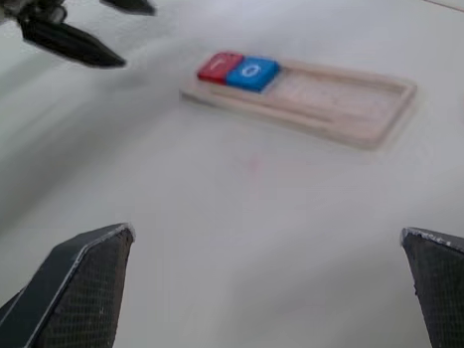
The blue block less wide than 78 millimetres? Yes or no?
yes
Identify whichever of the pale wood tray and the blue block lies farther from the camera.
blue block
